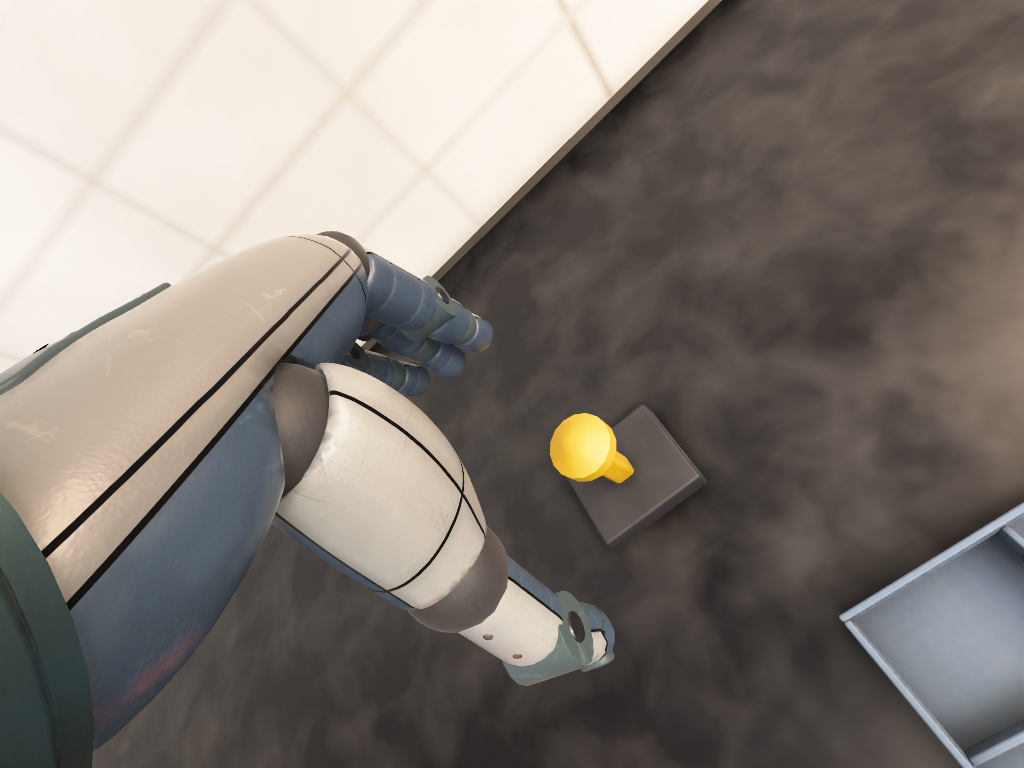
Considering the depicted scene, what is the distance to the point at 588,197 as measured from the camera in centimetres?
45.4

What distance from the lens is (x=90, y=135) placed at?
32.9cm

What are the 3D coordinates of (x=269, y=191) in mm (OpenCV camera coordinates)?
(-183, -145, 394)

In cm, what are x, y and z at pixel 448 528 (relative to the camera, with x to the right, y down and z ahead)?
(-1.1, 2.5, 9.1)

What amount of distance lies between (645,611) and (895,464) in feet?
0.50

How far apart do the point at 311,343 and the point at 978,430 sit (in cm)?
30.5

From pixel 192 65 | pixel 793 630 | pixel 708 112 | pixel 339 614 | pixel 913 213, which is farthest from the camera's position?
pixel 339 614

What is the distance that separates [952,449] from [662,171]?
277 mm

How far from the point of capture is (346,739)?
0.39 metres

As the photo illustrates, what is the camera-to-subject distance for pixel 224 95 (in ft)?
1.12

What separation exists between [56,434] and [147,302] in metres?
0.03

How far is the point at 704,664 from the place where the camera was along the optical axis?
0.915 feet

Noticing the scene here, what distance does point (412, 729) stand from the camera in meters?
0.36

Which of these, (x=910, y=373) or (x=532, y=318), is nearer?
(x=910, y=373)

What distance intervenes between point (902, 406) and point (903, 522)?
0.195 feet

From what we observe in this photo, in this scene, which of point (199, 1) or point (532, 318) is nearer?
point (199, 1)

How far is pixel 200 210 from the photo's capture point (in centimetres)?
38.4

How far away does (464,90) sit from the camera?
40.1 cm

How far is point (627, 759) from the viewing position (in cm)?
28.3

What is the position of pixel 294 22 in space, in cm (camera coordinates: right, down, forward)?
(-13.8, -23.0, 33.1)

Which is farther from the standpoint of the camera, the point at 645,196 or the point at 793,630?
the point at 645,196

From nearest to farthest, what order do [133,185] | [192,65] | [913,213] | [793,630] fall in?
1. [793,630]
2. [913,213]
3. [192,65]
4. [133,185]

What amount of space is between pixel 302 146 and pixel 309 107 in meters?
0.03
